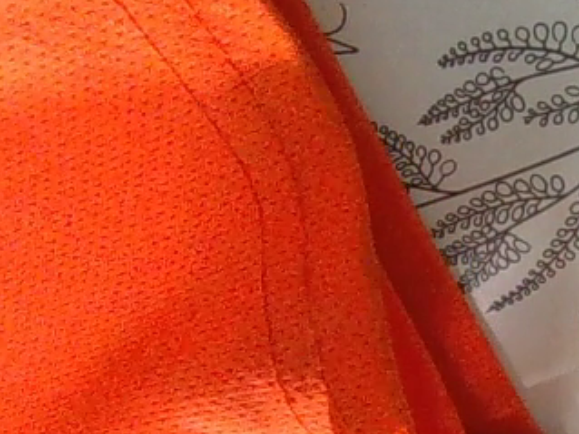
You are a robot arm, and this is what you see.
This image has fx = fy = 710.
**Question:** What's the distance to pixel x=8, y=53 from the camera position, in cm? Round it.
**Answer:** 10 centimetres

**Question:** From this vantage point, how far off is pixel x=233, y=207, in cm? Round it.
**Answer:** 10 centimetres

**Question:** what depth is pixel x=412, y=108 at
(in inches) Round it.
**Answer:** 4 inches

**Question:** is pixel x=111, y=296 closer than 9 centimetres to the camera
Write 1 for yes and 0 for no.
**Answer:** 0

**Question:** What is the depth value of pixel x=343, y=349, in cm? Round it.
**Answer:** 10 centimetres

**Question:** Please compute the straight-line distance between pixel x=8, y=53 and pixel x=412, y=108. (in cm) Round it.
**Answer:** 5 centimetres

